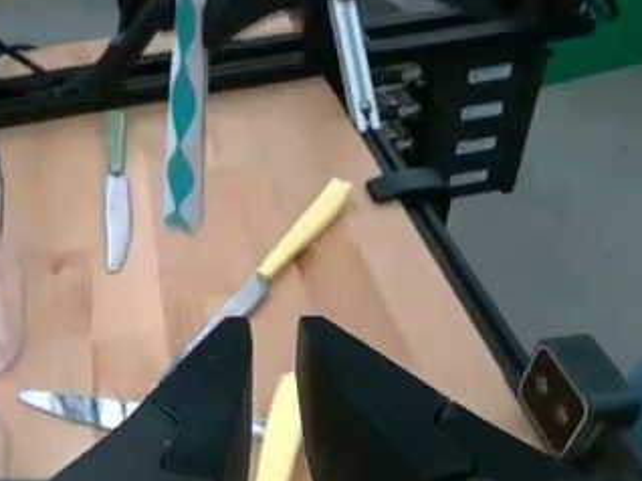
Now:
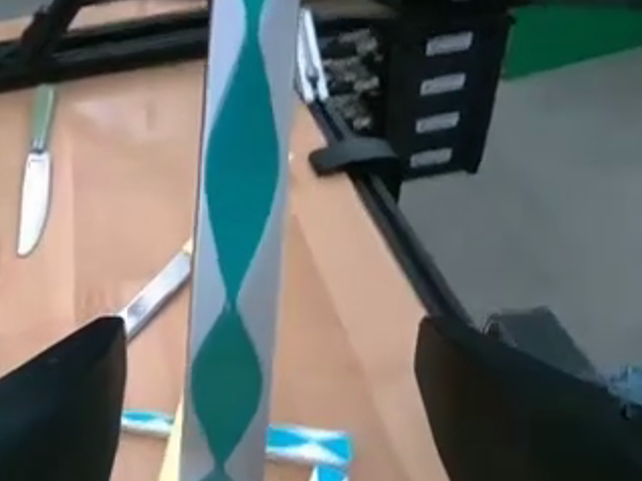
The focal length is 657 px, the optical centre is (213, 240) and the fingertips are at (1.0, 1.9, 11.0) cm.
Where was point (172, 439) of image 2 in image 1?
[266, 440]
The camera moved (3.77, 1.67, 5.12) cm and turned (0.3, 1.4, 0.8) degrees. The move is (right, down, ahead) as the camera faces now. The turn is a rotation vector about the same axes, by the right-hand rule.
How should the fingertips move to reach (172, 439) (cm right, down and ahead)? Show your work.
Same point in image 1: (266, 440)
Lens distortion: small
Corrected for the turn = (266, 440) rotated by (-0.3, -1.4, -0.8) degrees = (253, 443)
Shift in x = 253 - 172 = 81 px
Pixels from centre = 253 - 213 = 40 px
Depth = (focal length * move right - pixels from centre * move ahead) / shift = (657 * 3.77 - 40 * 5.12) / 81 = (2476.89 - 204.8) / 81 = 2272.09 / 81 = 28.1 cm
Right of the camera = (x - centre x) * depth / focal length = (172 - 213) * 28.1 / 657 = -1.8 cm
Down from the camera = (y - centre y) * depth / focal length = (439 - 240) * 28.1 / 657 = 8.5 cm
Offset = (right, down, depth) - fingertips = (-1.8, 8.5, 28.1) - (1.0, 1.9, 11.0) = (-2.8, 6.6, 17.1) cm
If I closed now, would that point be between the fingertips? no
